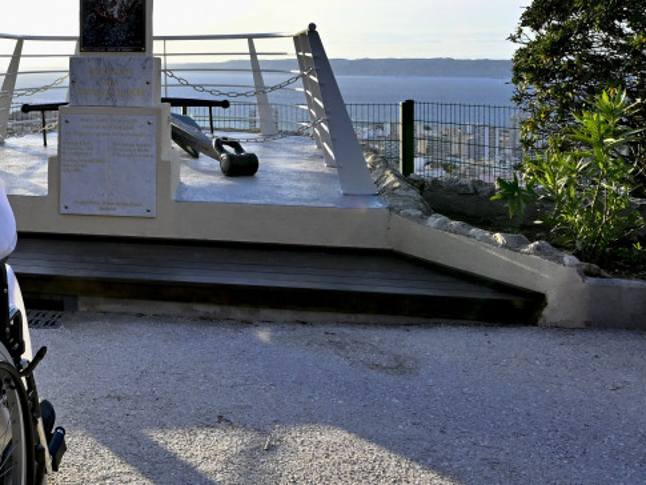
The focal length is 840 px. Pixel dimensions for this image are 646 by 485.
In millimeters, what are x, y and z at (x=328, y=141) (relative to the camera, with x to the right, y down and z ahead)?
(44, -950, 7748)

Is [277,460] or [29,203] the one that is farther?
[29,203]

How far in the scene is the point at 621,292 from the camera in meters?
4.33

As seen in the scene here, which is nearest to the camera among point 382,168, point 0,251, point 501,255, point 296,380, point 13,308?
point 0,251

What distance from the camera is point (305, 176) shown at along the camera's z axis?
6.94 meters

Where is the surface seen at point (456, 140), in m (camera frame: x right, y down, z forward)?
(1.36, -1.07, 8.65)

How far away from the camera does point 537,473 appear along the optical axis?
2.87 m

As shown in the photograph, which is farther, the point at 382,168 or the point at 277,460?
the point at 382,168

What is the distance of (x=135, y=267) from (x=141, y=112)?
3.84ft

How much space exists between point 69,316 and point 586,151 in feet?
10.3

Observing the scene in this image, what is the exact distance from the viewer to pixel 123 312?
15.3 ft

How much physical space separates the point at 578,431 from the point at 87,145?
3.71m

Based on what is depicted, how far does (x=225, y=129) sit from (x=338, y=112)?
469 cm

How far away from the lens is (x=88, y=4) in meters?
5.49

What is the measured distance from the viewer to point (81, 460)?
9.46 feet

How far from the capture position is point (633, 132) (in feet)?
15.3

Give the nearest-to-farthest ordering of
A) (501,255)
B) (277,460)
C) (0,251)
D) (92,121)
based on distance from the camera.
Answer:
(0,251), (277,460), (501,255), (92,121)

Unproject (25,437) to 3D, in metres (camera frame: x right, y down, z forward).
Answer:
(-0.72, 0.46, 2.08)

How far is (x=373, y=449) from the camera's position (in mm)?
3011

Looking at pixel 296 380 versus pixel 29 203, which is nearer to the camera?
pixel 296 380

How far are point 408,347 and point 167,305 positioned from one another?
4.53 ft

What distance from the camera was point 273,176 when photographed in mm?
6949

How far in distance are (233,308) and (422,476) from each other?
6.61ft
